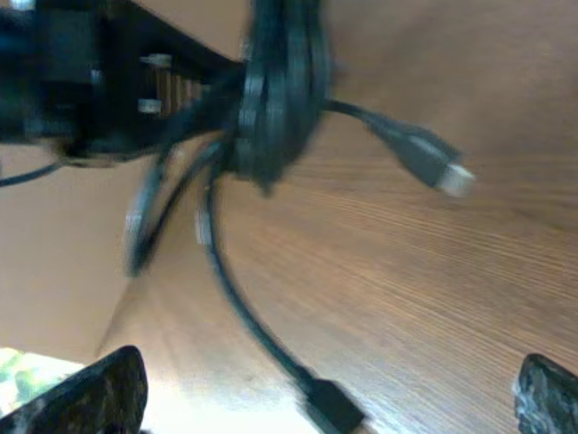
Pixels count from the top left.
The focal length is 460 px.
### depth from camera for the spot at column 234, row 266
About 20.3 inches.

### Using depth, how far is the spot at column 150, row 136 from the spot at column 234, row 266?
About 12.8 inches.

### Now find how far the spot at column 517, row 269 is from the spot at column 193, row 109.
About 7.1 inches.

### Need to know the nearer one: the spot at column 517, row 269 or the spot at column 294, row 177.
The spot at column 517, row 269.

